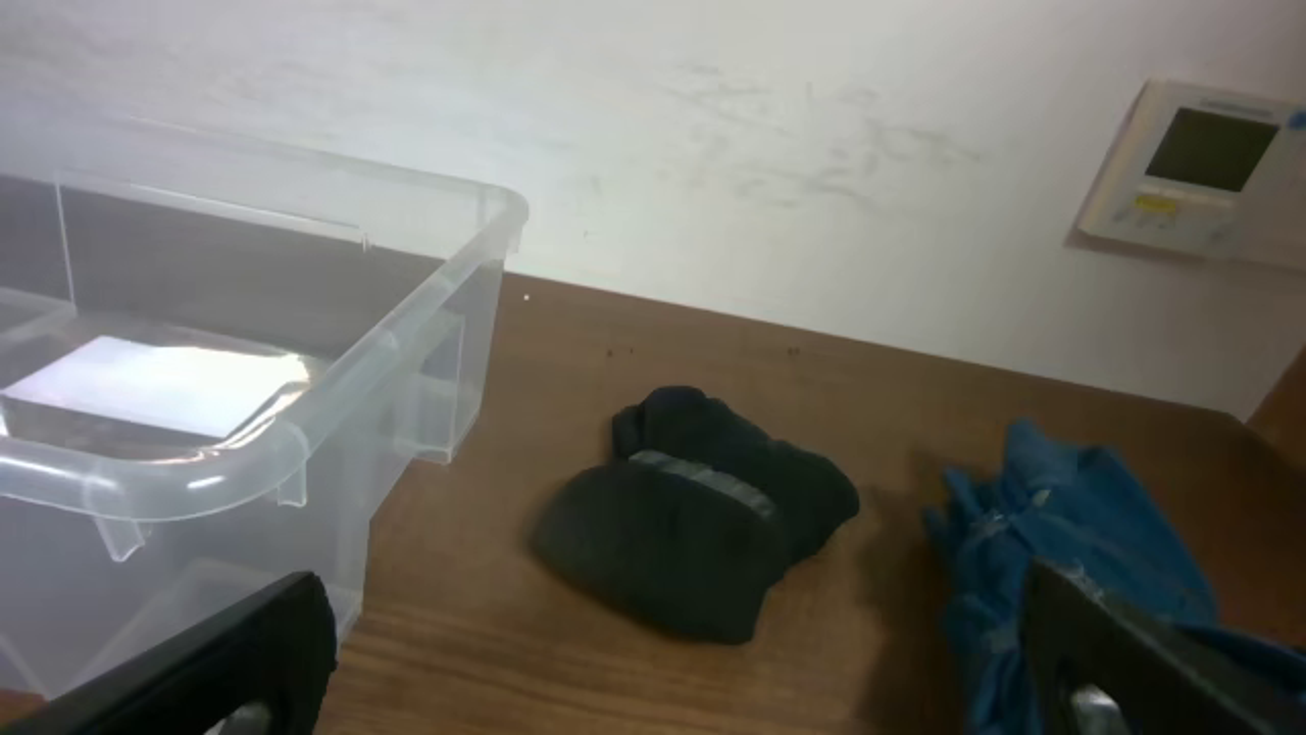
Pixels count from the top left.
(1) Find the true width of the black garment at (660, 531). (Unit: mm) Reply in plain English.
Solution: Side to side, the width of the black garment at (660, 531) is about 101 mm.
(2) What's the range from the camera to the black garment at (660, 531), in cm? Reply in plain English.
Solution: Relative to the camera, the black garment at (660, 531) sits at a depth of 30.0 cm.
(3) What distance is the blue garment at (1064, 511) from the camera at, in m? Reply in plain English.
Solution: Measured from the camera, the blue garment at (1064, 511) is 0.344 m away.
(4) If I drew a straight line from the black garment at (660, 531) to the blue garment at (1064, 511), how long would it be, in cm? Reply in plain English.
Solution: The straight-line distance between the black garment at (660, 531) and the blue garment at (1064, 511) is 21.7 cm.
